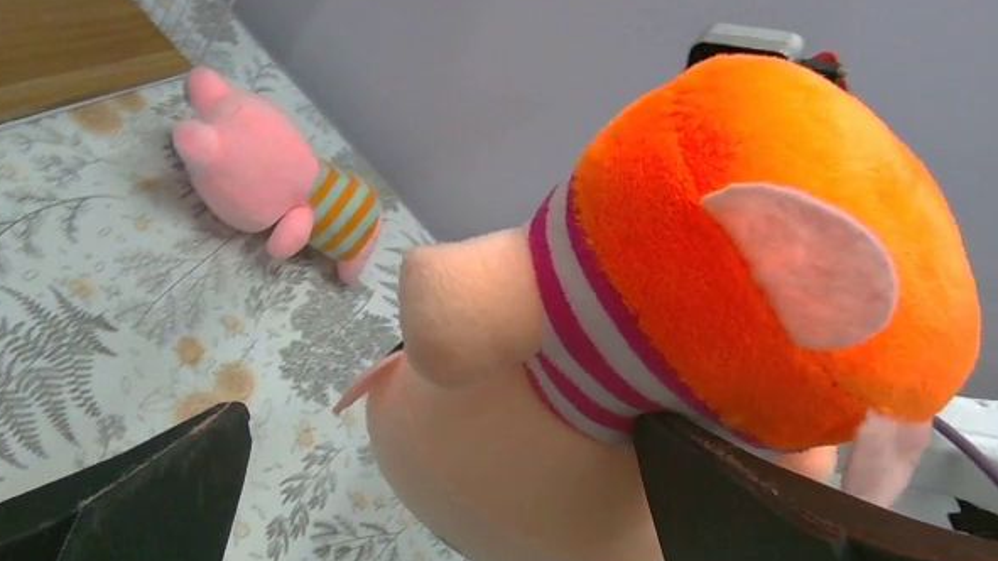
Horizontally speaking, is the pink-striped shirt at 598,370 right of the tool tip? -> yep
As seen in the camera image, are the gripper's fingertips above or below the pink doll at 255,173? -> below
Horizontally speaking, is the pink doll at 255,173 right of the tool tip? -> nope
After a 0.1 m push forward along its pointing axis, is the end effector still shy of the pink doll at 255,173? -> yep
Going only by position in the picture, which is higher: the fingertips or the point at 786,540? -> the fingertips
